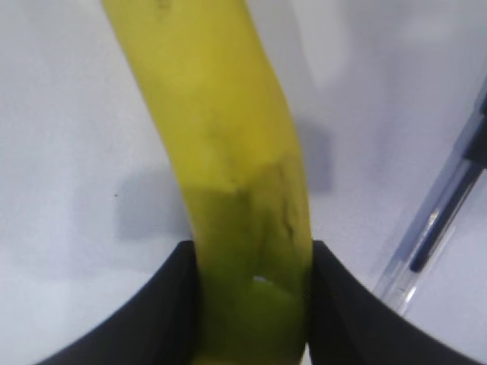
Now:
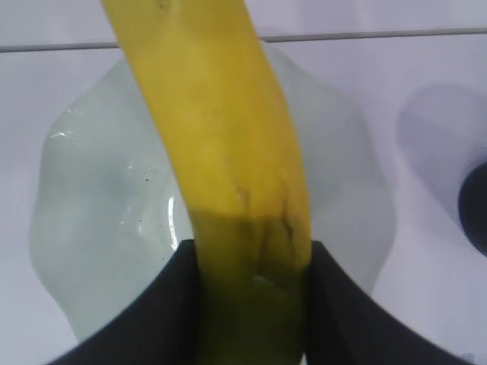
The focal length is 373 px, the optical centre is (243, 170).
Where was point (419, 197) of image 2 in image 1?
out of view
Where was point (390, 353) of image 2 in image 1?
on the gripper
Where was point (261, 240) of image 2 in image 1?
moved
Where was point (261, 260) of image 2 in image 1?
moved
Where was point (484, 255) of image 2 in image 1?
out of view
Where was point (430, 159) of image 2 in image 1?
out of view
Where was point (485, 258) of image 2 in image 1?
out of view
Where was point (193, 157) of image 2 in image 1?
moved
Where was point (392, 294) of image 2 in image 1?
out of view
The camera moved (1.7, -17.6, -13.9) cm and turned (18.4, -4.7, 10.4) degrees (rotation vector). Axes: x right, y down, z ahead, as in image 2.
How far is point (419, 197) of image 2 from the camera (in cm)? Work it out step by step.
Same point in image 1: out of view, so can't triangulate
Depth by eye ≈ 29.1 cm
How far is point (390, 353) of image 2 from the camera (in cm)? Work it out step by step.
Same point in image 1: it moves with the camera, so can't triangulate
Depth by eye ≈ 6.3 cm
